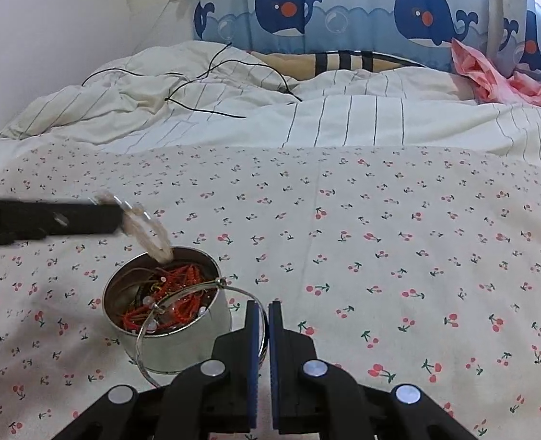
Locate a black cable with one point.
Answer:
[208, 71]

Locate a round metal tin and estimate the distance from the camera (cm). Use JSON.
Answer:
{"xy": [191, 343], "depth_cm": 18.4}

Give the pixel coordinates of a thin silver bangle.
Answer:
[166, 312]

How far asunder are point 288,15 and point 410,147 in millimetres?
711

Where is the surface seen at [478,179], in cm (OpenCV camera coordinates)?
(28.4, -6.0, 32.9)

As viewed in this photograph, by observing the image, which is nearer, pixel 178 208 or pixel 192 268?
pixel 192 268

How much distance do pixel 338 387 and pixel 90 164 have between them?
0.646m

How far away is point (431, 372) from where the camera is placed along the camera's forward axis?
154mm

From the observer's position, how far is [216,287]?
0.694 feet

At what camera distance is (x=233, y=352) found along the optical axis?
3.41 inches

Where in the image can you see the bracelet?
(149,235)

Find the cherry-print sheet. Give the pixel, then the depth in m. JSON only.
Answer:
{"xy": [406, 263], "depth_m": 0.246}

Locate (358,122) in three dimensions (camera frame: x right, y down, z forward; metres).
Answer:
(0.170, -0.192, 0.538)

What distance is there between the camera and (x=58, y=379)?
171 millimetres

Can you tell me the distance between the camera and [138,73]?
74.7cm

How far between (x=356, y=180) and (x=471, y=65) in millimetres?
686

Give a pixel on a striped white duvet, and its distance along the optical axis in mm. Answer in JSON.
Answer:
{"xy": [310, 119], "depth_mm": 562}

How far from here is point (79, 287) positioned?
0.255 meters

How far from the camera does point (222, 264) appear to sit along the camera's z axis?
0.285 meters

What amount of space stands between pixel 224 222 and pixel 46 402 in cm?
26.8

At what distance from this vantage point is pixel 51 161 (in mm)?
480

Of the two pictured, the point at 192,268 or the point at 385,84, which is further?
the point at 385,84

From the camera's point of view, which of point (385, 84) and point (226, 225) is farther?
point (385, 84)
